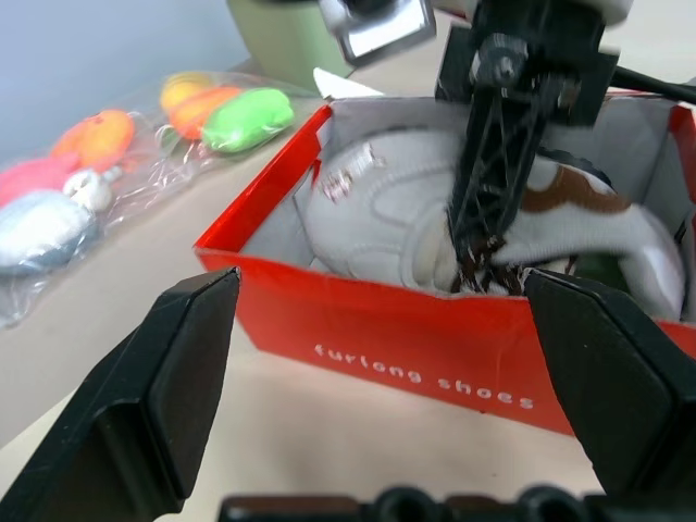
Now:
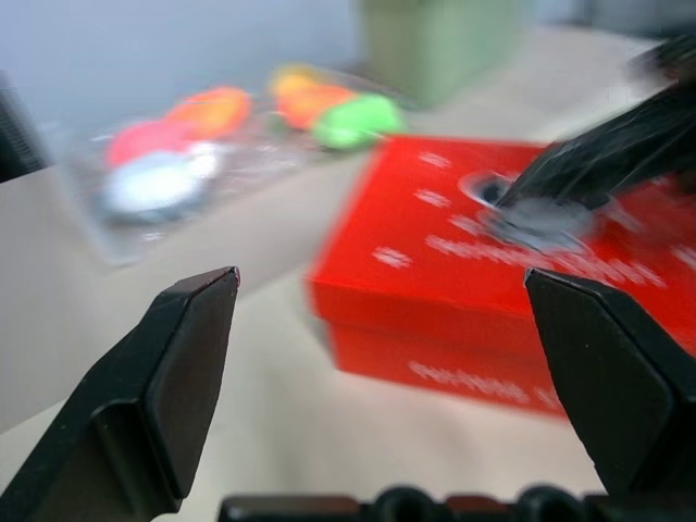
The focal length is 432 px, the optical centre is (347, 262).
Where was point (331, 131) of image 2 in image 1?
[223, 133]
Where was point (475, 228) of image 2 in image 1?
moved
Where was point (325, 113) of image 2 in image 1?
[216, 116]
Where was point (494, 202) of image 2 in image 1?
moved
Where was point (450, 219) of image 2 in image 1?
moved
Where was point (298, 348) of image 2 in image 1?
hidden
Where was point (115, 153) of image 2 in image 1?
out of view
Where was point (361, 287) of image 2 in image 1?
hidden
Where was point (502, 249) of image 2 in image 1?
moved
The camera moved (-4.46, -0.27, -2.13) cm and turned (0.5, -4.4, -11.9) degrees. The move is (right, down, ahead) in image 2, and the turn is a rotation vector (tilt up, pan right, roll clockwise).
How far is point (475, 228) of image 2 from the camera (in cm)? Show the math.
In image 1: it moved, so can't triangulate
Depth ≈ 21.6 cm
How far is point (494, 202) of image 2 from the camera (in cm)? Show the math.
In image 1: it moved, so can't triangulate
Depth ≈ 22.8 cm
